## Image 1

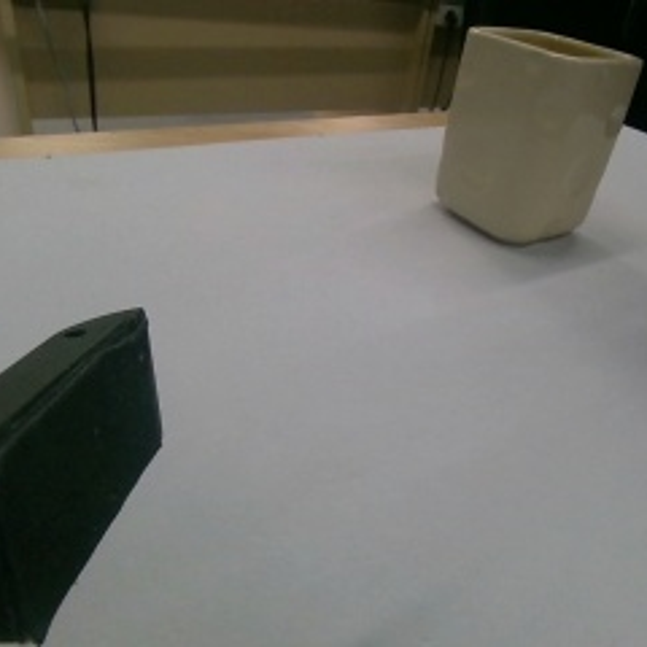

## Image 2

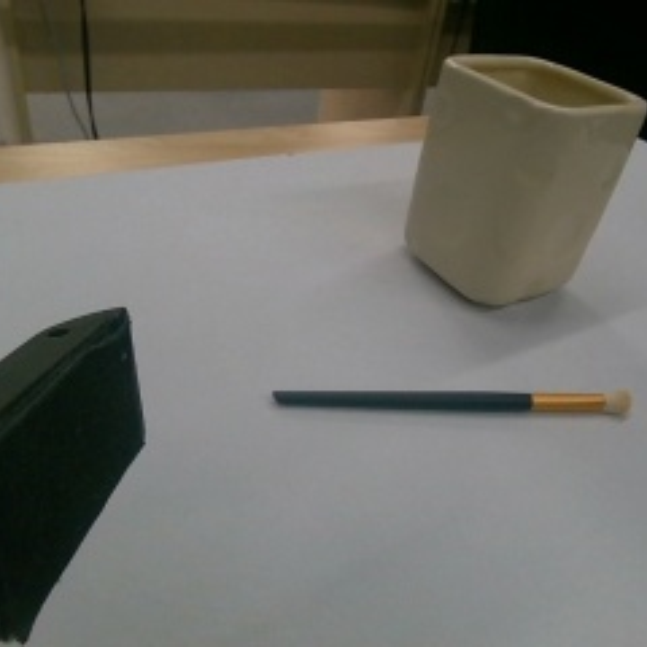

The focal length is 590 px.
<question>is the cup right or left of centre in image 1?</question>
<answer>Right</answer>
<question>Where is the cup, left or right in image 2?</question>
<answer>Right</answer>
